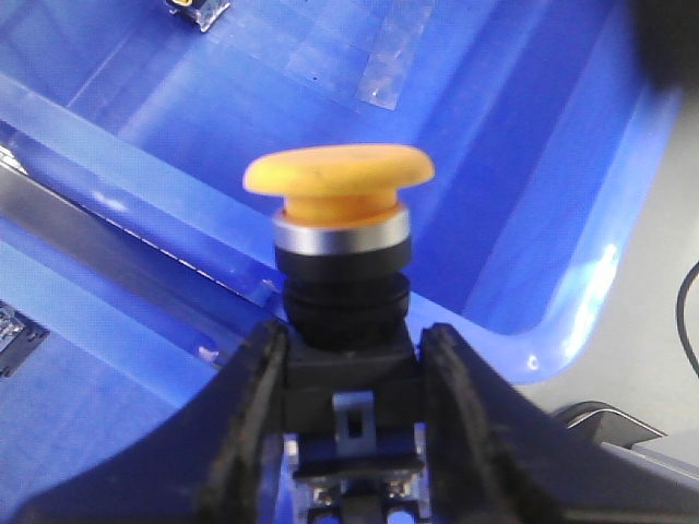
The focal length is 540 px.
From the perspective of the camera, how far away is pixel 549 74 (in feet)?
1.330

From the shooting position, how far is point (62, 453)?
0.302m

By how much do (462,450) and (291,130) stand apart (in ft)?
1.069

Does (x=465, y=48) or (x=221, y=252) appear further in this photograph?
(x=465, y=48)

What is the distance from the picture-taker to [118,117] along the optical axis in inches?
15.21

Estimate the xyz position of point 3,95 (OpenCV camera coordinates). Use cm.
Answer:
(-12.7, -5.3, 19.9)

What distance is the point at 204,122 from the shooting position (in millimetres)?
387

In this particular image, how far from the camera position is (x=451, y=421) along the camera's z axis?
93 millimetres

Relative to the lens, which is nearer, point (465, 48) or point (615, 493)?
point (615, 493)

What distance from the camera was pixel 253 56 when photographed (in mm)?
407

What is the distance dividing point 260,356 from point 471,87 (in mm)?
345

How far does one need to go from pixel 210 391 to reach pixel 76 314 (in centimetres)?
10.6

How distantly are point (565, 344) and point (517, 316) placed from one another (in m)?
0.038

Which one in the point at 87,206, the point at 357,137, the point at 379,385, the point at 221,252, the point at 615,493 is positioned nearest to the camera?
the point at 615,493

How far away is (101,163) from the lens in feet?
0.629

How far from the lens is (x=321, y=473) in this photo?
108 mm

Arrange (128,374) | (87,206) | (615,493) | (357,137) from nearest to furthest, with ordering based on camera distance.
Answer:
(615,493), (128,374), (87,206), (357,137)

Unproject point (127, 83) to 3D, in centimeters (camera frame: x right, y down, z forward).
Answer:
(-16.2, -11.4, 39.5)

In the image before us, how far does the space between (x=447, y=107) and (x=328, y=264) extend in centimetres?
31.5

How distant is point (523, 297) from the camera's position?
0.223 meters

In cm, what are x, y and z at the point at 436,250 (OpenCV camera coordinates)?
(5.8, 0.7, 35.9)

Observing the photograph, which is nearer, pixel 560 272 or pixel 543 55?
pixel 560 272

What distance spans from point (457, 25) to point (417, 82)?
61mm
